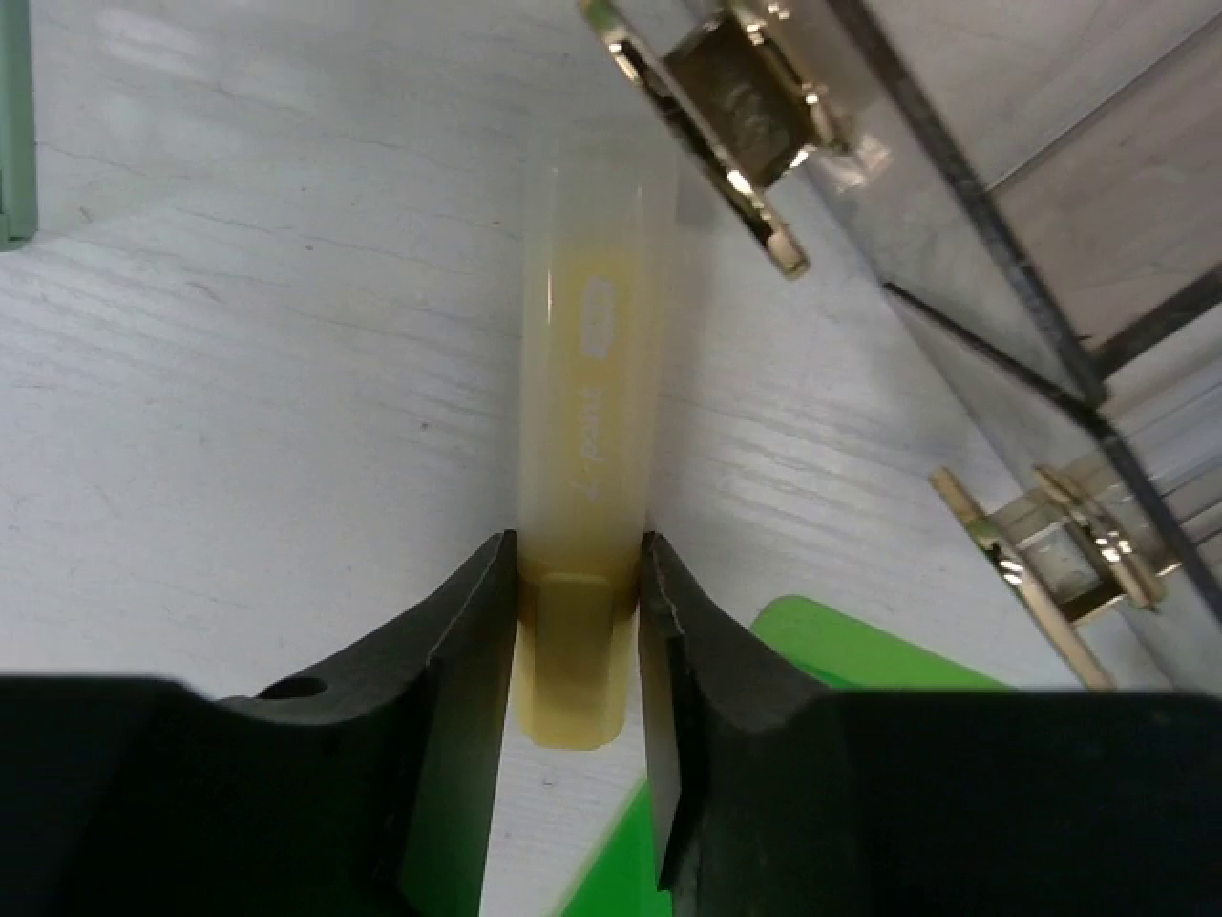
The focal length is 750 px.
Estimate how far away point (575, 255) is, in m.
0.117
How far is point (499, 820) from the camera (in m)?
0.183
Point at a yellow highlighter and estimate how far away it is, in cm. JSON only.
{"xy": [600, 176], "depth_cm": 11.4}
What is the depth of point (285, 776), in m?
0.046
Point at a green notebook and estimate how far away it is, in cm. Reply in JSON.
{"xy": [842, 650], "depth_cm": 15.6}
